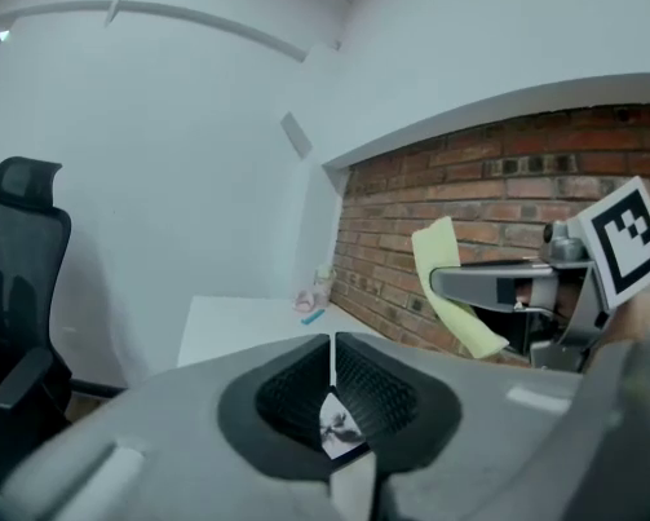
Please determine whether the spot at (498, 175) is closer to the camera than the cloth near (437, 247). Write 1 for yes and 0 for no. 0
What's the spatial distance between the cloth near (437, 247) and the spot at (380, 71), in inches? 32.6
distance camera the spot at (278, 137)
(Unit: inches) 34.4
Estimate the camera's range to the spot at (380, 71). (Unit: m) 0.549
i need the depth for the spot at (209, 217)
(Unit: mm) 781
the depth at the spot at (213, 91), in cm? 67.4
